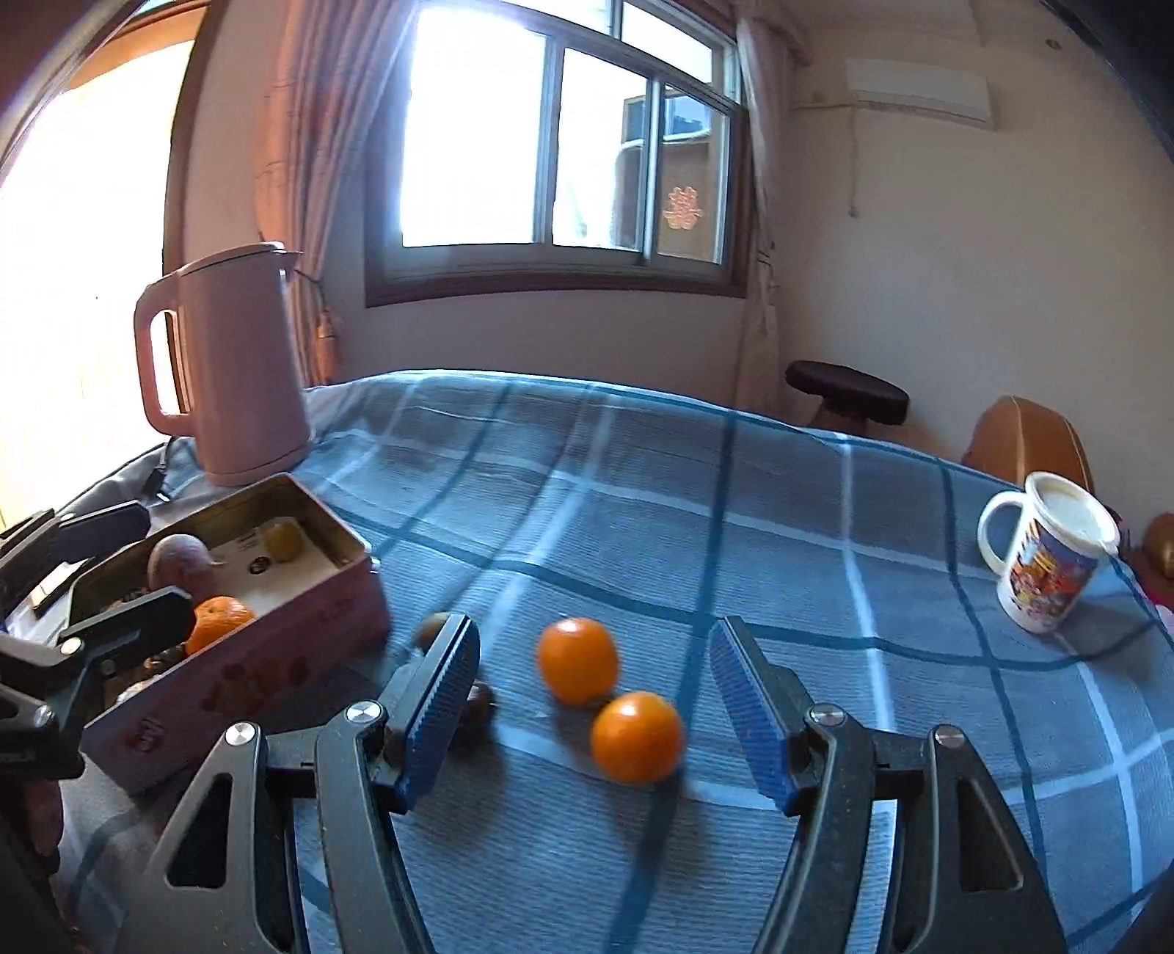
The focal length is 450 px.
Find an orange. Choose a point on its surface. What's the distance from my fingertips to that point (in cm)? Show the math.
Where the fingertips would meet: at (595, 630), depth ≈ 12.9 cm
Orange: at (577, 650), depth ≈ 18.3 cm
Forward = object depth - fingertip depth = 18.3 - 12.9 = 5.4 cm
Right of the fingertips ≈ -0.7 cm
Down from the fingertips ≈ 2.4 cm
Straight-line distance = sqrt(forward^2 + right^2 + down^2) = sqrt(5.4^2 + (-0.7)^2 + 2.4^2) = 6.0 cm
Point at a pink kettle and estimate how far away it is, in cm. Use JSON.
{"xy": [246, 419], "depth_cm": 33.0}
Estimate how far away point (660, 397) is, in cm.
38.5
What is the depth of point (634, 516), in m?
0.317
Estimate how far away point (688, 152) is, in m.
1.579
